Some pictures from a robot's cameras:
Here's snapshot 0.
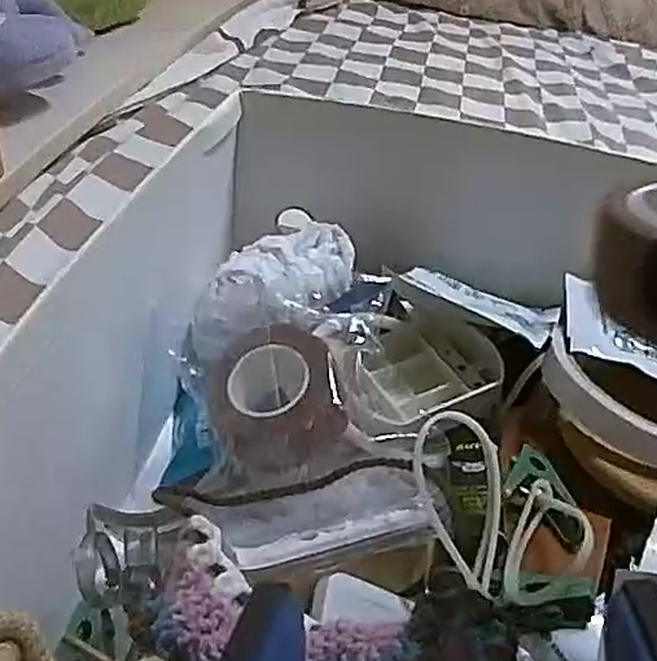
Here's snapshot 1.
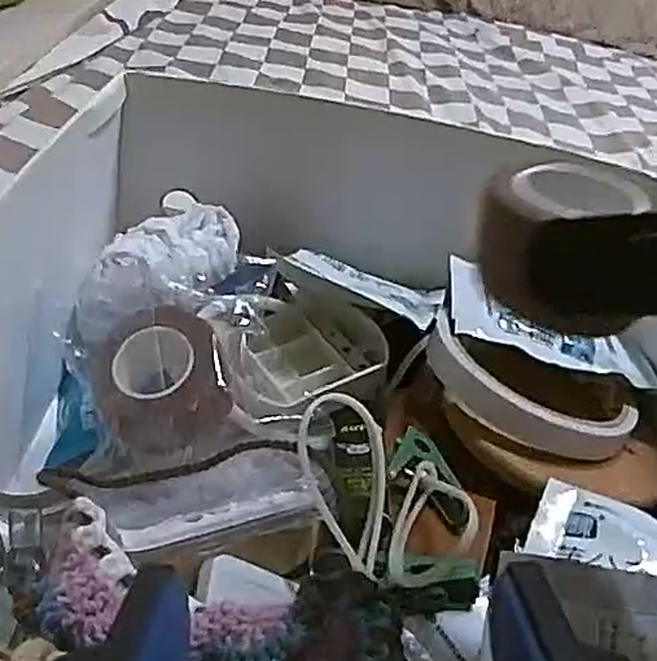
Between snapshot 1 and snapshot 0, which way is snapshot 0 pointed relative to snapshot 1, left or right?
left
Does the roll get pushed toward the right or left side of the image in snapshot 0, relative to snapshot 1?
right
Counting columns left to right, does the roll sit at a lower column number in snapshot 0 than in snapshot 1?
no
